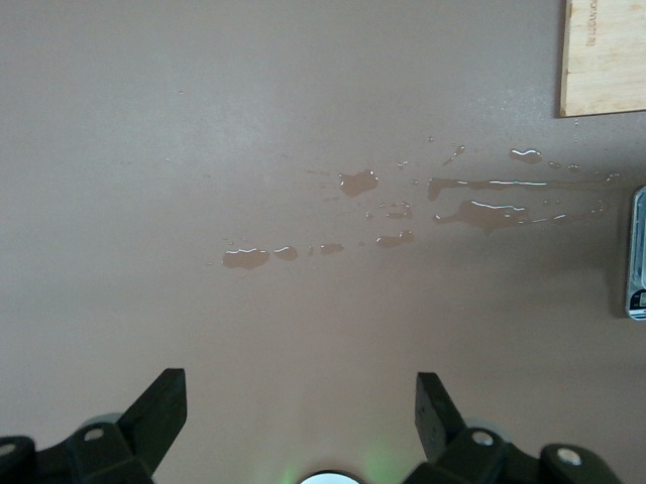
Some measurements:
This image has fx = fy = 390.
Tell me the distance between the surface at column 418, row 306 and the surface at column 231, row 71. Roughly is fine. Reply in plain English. Roughly 44 centimetres.
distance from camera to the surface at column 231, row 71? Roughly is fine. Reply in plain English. Its depth is about 54 centimetres.
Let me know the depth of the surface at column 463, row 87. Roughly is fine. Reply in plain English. Depth: 53 centimetres.
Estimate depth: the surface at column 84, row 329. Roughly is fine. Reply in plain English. It's about 65 centimetres away.
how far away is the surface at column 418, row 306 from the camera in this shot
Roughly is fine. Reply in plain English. It's about 62 centimetres away.
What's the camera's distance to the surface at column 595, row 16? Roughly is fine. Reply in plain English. Close to 50 centimetres.
